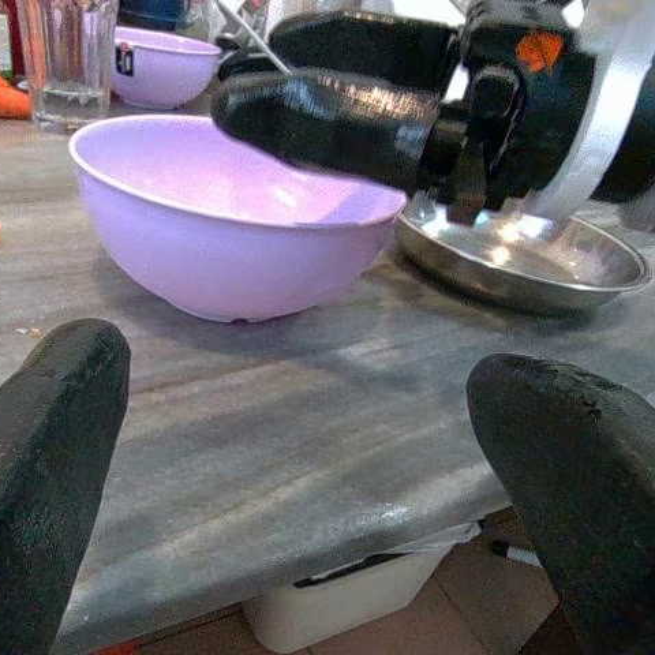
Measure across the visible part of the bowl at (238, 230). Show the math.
True span ≈ 11.6 cm
Endpoints: (77, 169), (358, 276)
Span in the image = sqrt((358 - 77)^2 + (276 - 169)^2) = 301 px
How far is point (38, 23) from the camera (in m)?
0.41
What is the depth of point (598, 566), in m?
0.07
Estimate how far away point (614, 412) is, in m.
0.07
